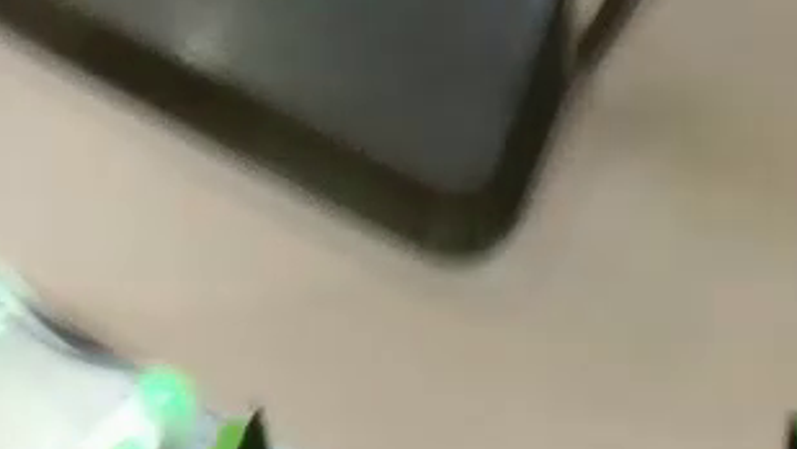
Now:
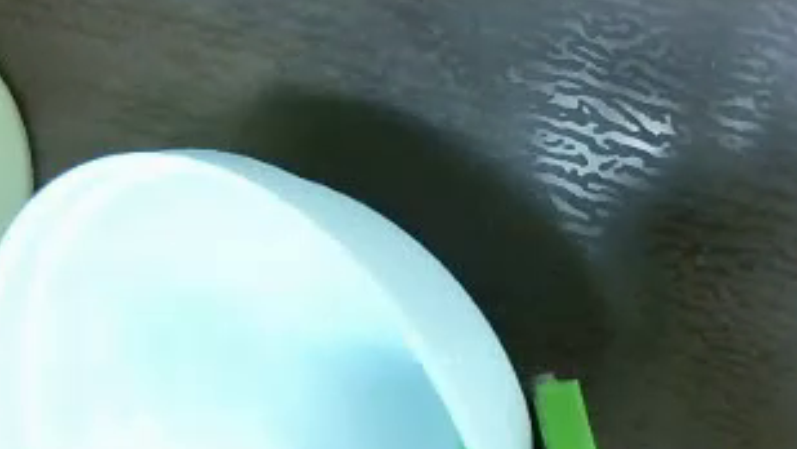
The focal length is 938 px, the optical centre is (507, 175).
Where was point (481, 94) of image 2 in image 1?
out of view
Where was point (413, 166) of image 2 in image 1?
out of view
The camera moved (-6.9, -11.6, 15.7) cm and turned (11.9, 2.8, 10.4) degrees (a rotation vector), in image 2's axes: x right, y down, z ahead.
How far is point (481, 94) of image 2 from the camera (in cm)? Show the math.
Same point in image 1: out of view, so can't triangulate
Depth ≈ 17.8 cm
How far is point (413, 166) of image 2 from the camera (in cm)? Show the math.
Same point in image 1: out of view, so can't triangulate
Depth ≈ 18.4 cm
